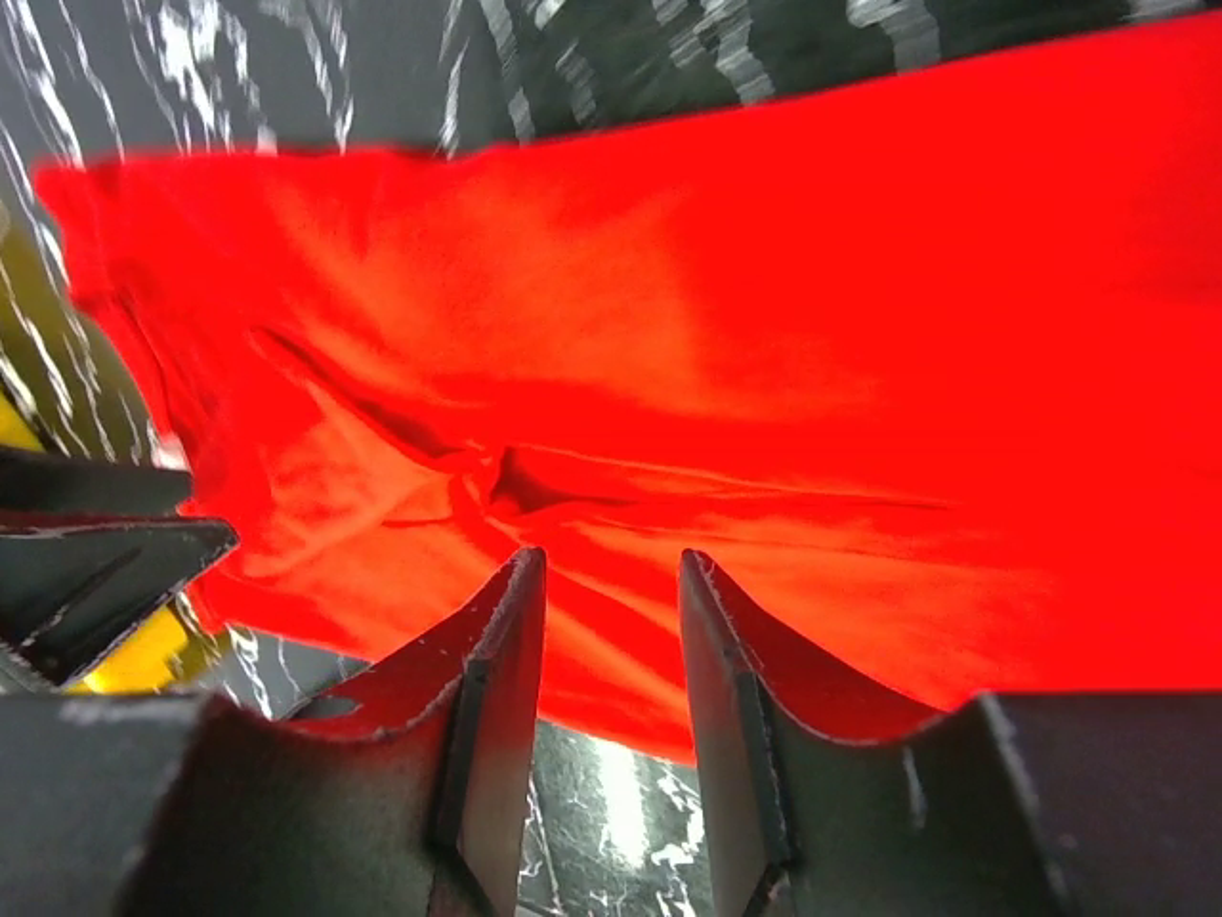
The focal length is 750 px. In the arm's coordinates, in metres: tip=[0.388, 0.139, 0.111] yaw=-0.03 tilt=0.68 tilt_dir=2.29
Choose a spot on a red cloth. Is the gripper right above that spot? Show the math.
Red cloth: pixel (875, 342)
Spot straight below the gripper: (763, 426)
Gap right in the image ≈ 0.030 m
Gap up in the image ≈ 0.029 m
Image right, in the arm's axes = (cos(yaw), sin(yaw)) = (cos(-0.03), sin(-0.03)) = (1.000, -0.030)
Image up, in the arm's axes = (-sin(yaw), cos(yaw)) = (0.030, 1.000)
Move = gap right × image right + gap up × image up = 0.030 × (1.000, -0.030) + 0.029 × (0.030, 1.000) = (0.031, 0.028) m
Goal = tip + move = (0.388, 0.139) + (0.031, 0.028) = (0.419, 0.167) m
Length of the move = √(0.031² + 0.028²) = 0.042 m
Lined up (within 0.02 m)? 0.042 ≥ 0.02, so no
